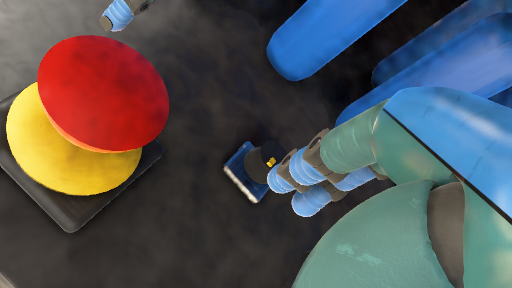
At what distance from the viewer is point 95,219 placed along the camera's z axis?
16.24 inches

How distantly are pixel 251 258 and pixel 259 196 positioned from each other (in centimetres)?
7.2

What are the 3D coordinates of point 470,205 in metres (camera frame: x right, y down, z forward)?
(0.036, 0.010, 0.074)

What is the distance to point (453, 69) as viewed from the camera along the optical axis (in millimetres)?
507

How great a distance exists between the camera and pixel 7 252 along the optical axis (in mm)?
361

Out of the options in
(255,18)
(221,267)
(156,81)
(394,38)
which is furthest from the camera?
(394,38)

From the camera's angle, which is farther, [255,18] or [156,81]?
[255,18]

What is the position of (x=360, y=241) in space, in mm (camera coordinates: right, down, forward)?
(20, 19, 85)

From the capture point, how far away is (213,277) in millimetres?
458

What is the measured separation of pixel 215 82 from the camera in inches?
22.53

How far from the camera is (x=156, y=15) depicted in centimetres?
56.1

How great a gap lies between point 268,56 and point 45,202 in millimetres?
363

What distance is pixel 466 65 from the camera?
49.7cm

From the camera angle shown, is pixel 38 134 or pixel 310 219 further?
pixel 310 219

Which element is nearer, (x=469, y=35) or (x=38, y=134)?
(x=38, y=134)

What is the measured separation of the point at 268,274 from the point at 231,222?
7.1 centimetres

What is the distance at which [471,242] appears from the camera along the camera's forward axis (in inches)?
2.79

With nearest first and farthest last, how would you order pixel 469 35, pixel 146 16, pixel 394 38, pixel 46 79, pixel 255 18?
pixel 46 79 → pixel 469 35 → pixel 146 16 → pixel 255 18 → pixel 394 38

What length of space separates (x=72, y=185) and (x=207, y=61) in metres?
0.26

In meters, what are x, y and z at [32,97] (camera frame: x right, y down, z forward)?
(-0.196, -0.041, 0.393)

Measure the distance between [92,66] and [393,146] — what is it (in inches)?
11.49

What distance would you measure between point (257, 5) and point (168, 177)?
34.3 centimetres

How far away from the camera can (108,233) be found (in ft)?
1.36
